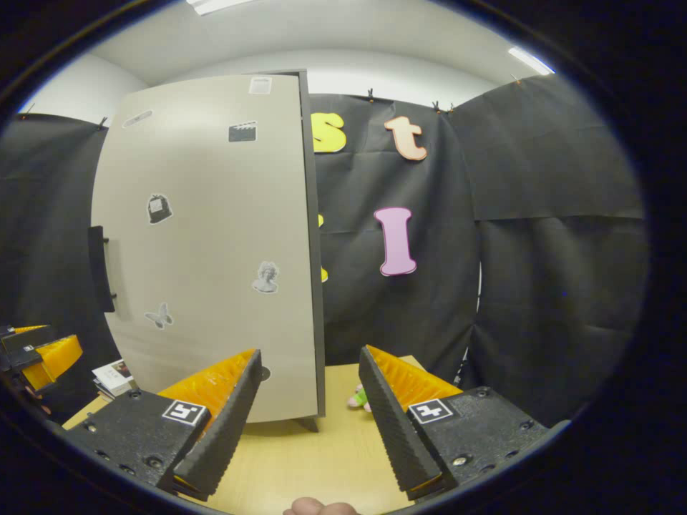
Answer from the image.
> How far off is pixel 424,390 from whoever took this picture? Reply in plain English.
9.2 cm, roughly.
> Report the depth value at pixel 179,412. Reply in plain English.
Somewhere near 5.1 cm.
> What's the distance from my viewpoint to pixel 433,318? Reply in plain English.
Around 99.4 cm.
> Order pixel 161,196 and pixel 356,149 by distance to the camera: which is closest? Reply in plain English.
The closer one is pixel 161,196.
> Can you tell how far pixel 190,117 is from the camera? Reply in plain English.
25.9 cm.
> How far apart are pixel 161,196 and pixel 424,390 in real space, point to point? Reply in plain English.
Best guess: 41.1 cm.
